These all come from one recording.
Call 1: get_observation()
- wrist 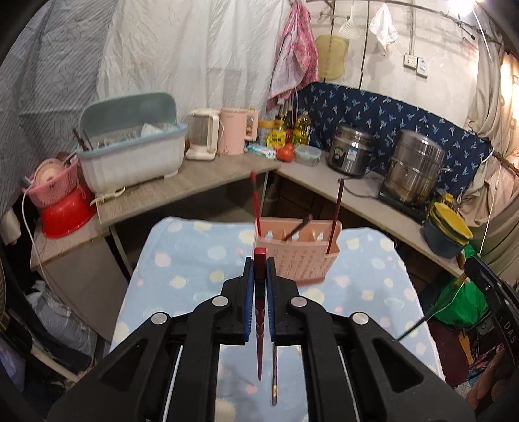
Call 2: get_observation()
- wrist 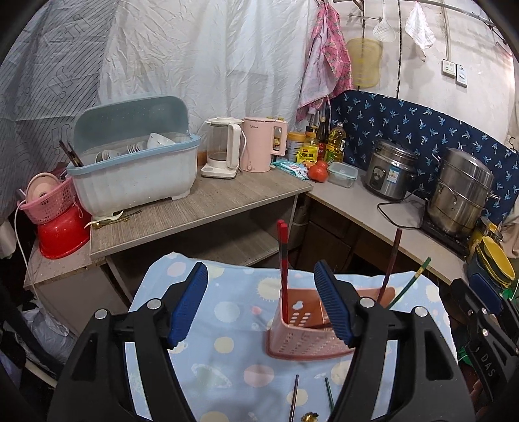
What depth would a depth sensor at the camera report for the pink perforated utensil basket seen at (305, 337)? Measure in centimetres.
22 cm
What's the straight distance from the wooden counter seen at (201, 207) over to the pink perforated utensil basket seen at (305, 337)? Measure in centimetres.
46 cm
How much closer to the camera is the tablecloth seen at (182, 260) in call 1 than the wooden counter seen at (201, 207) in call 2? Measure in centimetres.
12 cm
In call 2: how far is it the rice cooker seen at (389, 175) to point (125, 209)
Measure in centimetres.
106 cm
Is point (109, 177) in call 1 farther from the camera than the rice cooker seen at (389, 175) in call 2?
No
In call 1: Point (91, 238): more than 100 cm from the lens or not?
No
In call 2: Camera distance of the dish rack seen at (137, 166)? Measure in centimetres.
44 cm
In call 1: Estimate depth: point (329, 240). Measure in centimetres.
43 cm
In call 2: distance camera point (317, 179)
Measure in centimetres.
90 cm
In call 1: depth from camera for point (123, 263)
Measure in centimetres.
62 cm
